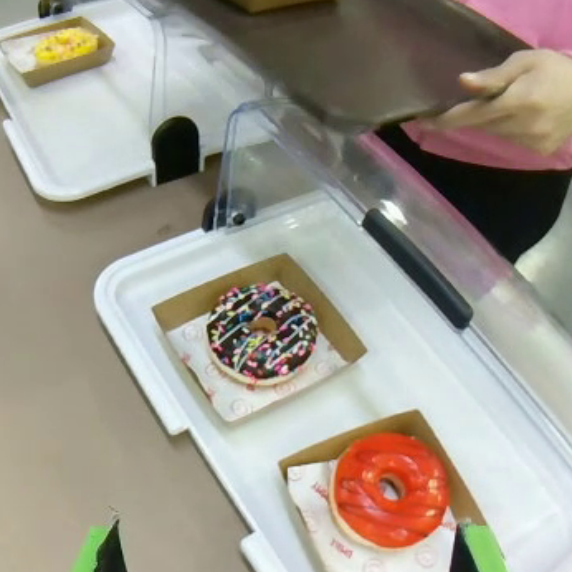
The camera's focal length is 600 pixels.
What would you say the width of the sprinkled donut @ [262, 326] is (inches)?
Answer: 3.5 in
Can you see whether the sprinkled donut @ [262, 326] or the red donut @ [394, 516] is farther from the camera?
Answer: the sprinkled donut
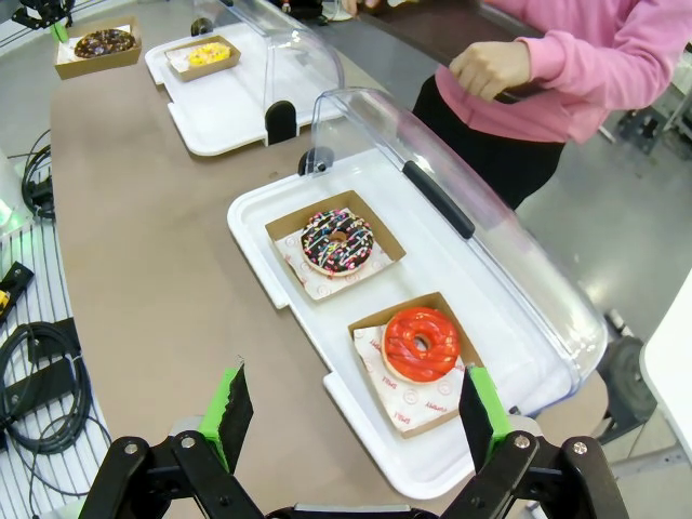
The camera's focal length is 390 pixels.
Can you see whether the sprinkled donut @ [337, 240] or the red donut @ [422, 361] is farther from the camera?
Answer: the sprinkled donut
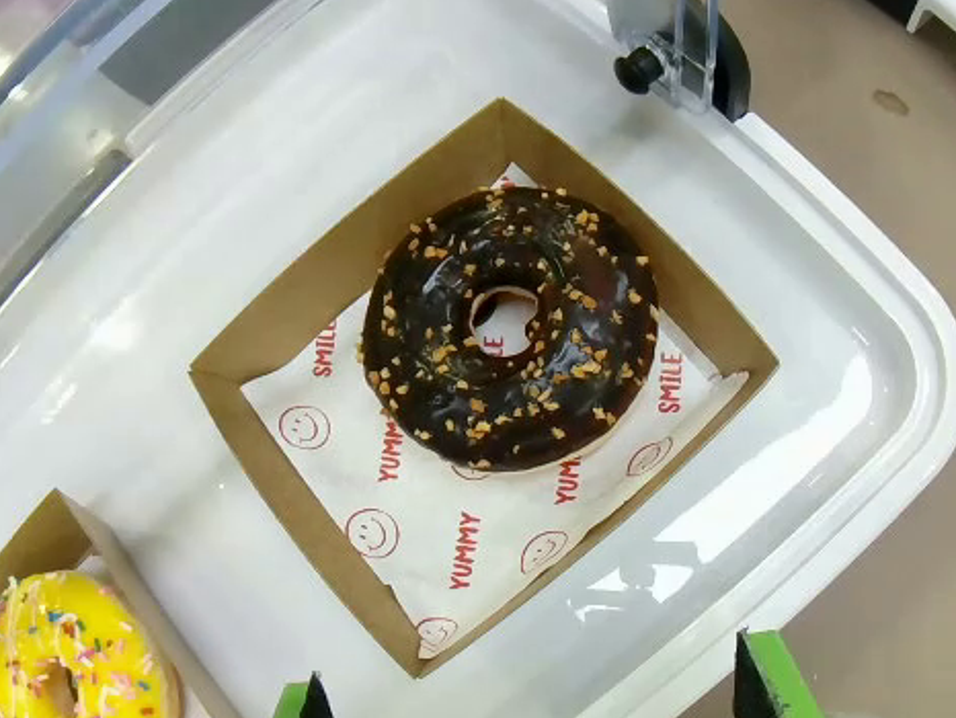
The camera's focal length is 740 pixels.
Can you see whether the nut-topped donut @ [526, 409] or the white plastic display tray @ [68, 394] is farther from the camera?
Answer: the white plastic display tray
